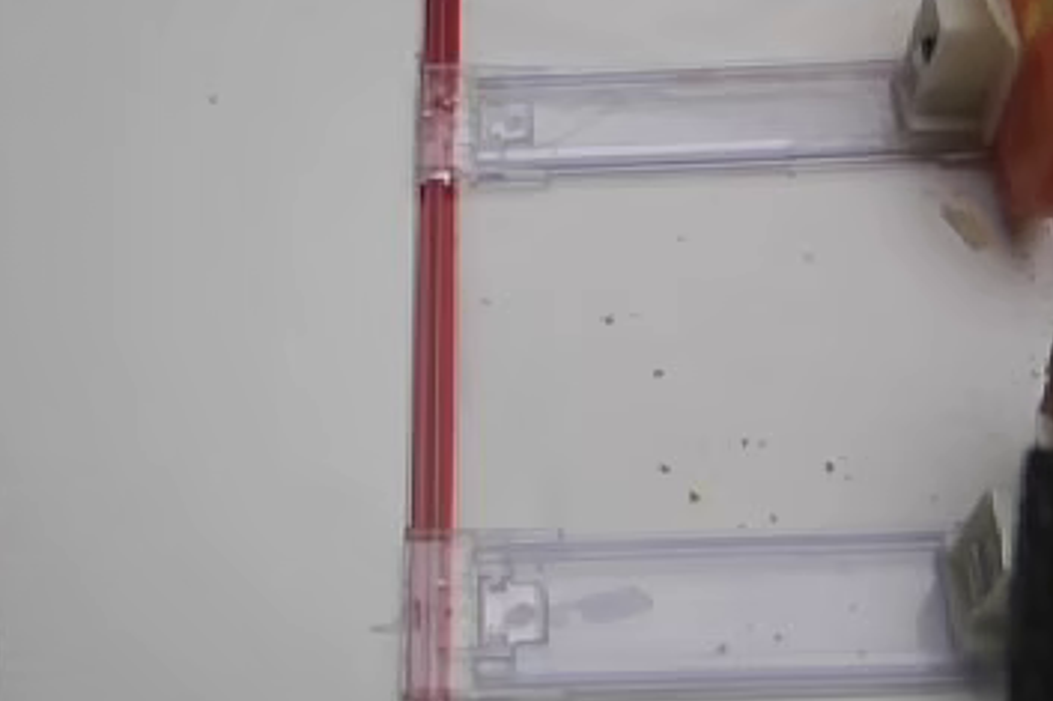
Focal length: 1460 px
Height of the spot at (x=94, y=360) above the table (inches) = 0.0
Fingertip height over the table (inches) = 8.3
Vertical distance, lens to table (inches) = 12.9
